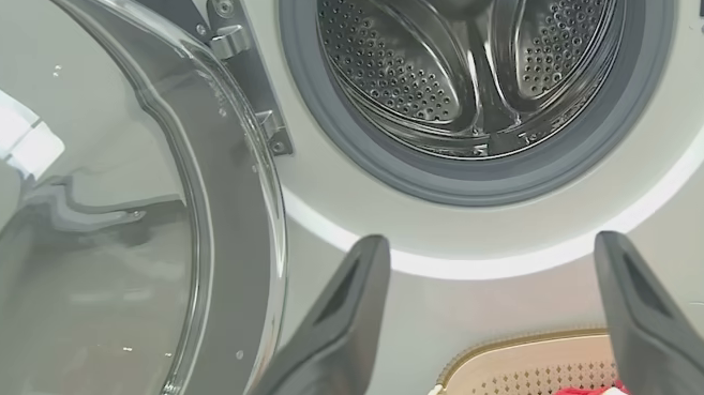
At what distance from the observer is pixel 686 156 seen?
1.465 feet

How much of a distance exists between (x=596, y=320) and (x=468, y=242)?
18.0cm

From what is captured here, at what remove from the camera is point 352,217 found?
1.754 feet

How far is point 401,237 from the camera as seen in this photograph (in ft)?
1.77

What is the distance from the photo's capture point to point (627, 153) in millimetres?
467

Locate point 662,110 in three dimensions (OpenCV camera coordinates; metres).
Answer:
(0.286, -0.082, 0.439)

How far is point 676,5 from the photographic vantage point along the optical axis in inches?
15.49

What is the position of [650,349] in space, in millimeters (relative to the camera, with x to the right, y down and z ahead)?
(42, 22, 68)

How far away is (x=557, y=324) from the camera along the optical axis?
0.57 m

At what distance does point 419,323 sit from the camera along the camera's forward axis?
0.57 metres

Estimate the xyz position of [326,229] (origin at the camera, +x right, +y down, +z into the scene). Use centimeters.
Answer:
(-2.2, 3.1, 53.2)

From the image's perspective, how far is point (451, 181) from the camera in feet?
1.66

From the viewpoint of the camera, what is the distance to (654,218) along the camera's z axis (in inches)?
18.79
